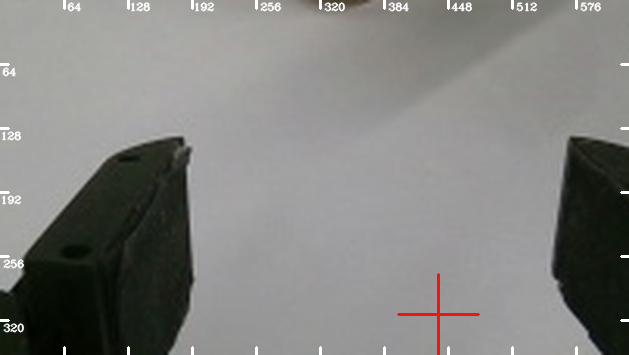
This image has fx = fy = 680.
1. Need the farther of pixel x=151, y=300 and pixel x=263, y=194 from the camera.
pixel x=263, y=194
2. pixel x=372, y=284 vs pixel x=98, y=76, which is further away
pixel x=98, y=76
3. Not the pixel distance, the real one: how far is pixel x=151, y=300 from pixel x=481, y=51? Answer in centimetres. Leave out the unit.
20.6
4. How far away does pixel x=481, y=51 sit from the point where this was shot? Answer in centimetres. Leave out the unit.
26.0
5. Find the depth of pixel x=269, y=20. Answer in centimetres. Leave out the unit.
26.2
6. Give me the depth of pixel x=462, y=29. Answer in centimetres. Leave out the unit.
26.9
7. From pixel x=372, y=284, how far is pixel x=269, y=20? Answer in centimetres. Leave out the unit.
12.3
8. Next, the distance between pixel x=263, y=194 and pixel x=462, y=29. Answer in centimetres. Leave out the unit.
11.8
